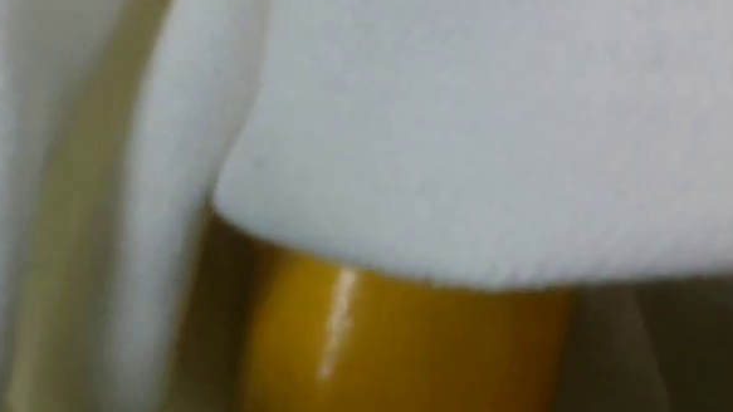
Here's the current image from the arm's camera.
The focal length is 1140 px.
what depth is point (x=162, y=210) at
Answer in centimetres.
11 cm
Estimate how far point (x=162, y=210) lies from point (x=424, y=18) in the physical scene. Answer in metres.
0.03 m
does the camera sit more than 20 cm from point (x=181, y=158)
nope
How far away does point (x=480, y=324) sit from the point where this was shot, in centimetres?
11 cm
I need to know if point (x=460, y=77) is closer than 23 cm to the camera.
yep
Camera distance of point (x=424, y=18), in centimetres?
10 cm
